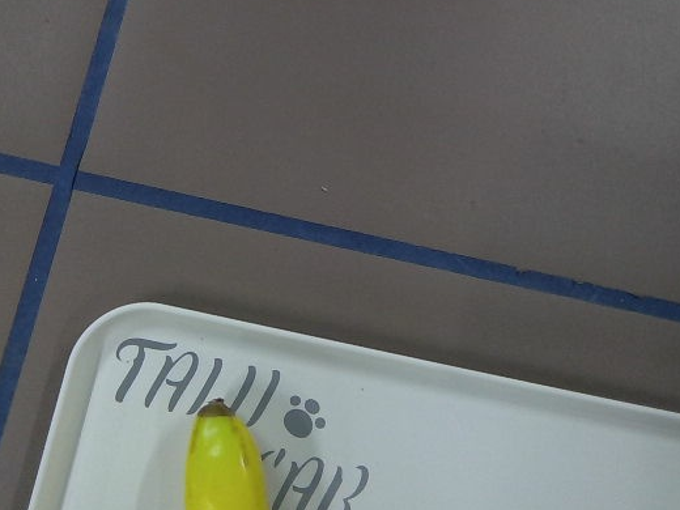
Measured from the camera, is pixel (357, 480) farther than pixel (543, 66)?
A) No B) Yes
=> A
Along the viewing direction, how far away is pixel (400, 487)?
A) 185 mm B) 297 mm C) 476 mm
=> B
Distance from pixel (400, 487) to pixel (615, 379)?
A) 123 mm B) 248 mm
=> A
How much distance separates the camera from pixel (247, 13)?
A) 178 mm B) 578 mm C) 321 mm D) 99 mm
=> C
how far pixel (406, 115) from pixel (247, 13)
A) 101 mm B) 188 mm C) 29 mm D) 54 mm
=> A
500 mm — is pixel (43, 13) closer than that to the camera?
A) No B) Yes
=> B
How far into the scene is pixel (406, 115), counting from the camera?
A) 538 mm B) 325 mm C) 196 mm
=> B
